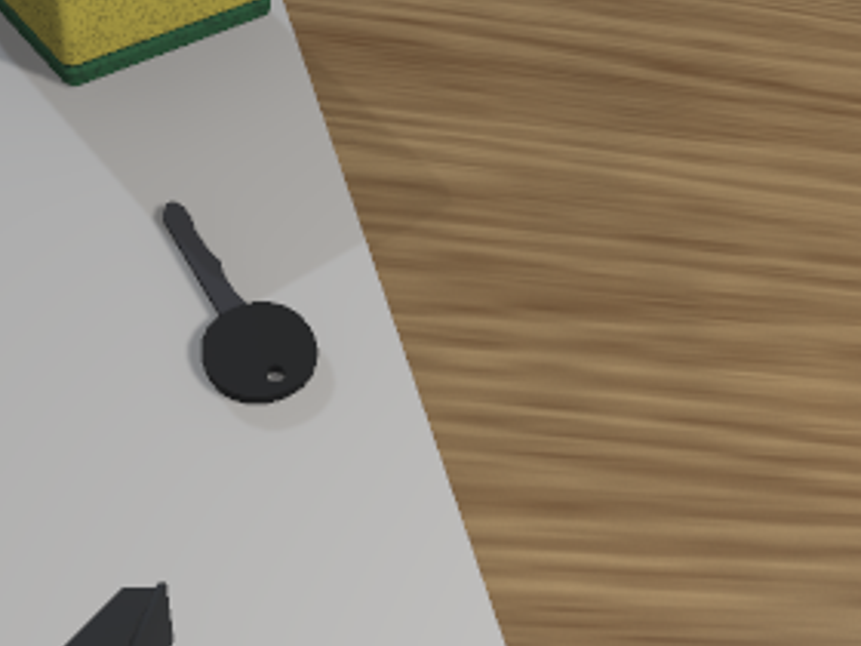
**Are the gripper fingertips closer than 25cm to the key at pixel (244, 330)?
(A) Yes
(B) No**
A

